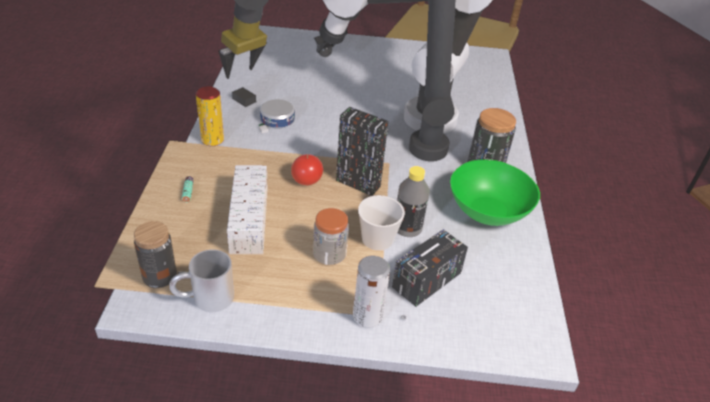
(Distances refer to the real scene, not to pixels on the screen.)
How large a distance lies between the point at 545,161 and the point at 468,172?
1.320 m

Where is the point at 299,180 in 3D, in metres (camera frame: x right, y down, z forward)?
(-0.119, -0.044, 1.345)

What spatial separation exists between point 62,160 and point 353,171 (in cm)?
152.5

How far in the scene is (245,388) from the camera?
171.9cm

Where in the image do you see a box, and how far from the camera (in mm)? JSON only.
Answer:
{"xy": [248, 210], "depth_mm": 1209}

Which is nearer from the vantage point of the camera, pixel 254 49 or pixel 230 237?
pixel 230 237

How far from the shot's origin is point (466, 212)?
1.290 metres

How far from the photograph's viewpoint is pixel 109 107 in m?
2.670

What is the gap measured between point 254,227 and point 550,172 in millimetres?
1673

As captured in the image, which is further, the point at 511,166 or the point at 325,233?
the point at 511,166

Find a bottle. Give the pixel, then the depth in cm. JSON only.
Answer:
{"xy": [413, 202], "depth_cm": 121.5}

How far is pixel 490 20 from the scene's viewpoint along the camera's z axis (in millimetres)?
2487

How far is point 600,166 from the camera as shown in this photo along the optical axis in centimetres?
258.4

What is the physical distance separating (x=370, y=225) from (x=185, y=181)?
425 millimetres

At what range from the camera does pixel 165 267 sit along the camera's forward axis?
110.5 centimetres

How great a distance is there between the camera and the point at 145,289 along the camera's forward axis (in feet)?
3.716

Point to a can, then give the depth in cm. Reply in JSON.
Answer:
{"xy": [210, 115], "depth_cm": 139.9}

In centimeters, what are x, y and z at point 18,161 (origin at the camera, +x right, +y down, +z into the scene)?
(-127.1, -14.8, 236.5)

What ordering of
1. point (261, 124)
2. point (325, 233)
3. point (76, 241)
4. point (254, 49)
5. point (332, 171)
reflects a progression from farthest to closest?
point (76, 241), point (261, 124), point (332, 171), point (254, 49), point (325, 233)

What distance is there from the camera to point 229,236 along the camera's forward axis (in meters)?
1.178
